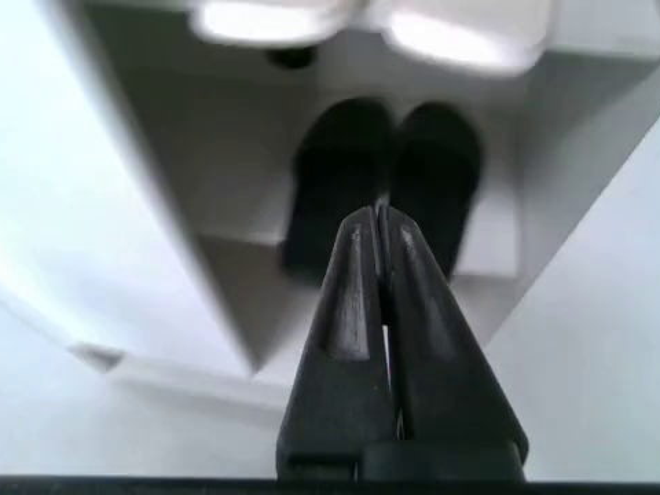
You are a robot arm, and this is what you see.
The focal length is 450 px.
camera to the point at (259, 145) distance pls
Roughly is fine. 516 millimeters.
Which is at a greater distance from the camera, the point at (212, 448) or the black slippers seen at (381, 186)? The point at (212, 448).
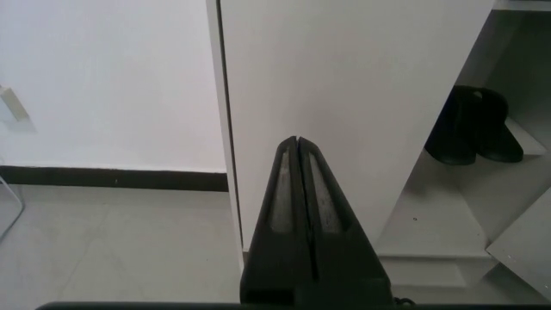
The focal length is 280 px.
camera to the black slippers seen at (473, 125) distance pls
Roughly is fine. 518 millimeters.
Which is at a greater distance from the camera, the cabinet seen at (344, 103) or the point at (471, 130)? The point at (471, 130).
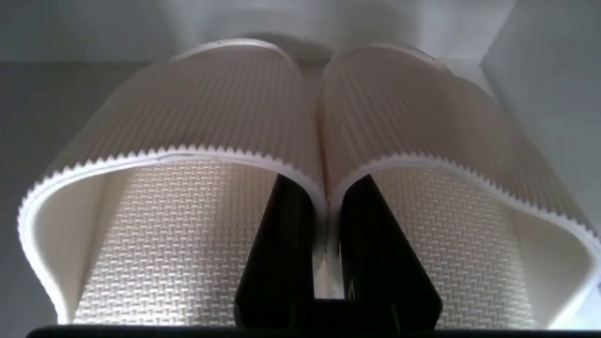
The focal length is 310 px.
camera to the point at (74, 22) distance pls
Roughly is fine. 233 millimeters.
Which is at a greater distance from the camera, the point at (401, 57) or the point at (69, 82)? The point at (69, 82).
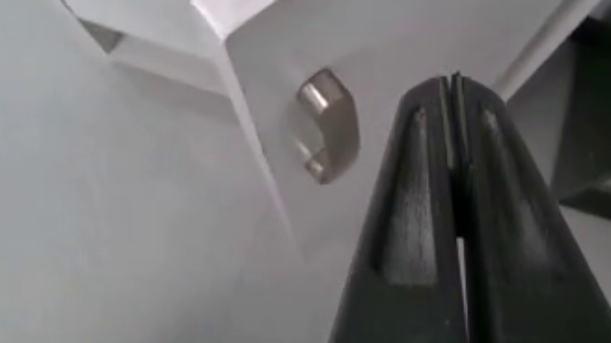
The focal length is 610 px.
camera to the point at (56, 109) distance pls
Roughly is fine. 1050 millimeters.
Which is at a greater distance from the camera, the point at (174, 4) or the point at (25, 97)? The point at (25, 97).
